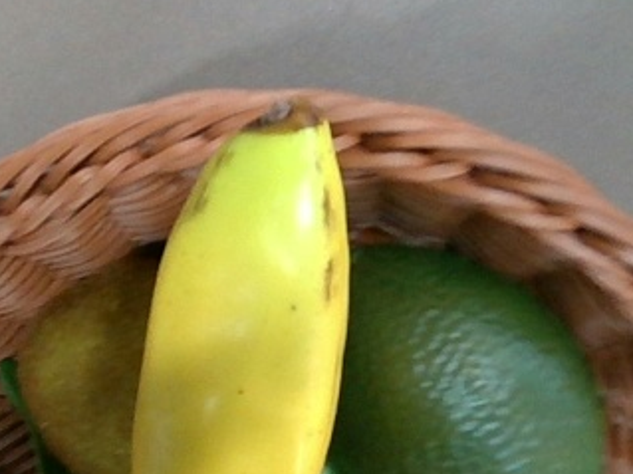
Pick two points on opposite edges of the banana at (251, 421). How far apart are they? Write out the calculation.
Physical span ≈ 3.5 cm
Opposite edges: (135, 408), (330, 430)
Span in pixels = sqrt((330 - 135)^2 + (430 - 408)^2) = 196 px
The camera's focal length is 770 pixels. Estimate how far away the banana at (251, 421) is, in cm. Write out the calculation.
Distance from the camera = focal length * physical span / span in pixels = 770 * 3.5 / 196 = 13.8 cm
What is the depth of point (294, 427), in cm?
13.1
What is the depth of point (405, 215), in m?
0.182
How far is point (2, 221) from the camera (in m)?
0.162
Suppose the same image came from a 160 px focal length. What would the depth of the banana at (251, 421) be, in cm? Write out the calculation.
Distance from the camera = focal length * physical span / span in pixels = 160 * 3.5 / 196 = 2.9 cm
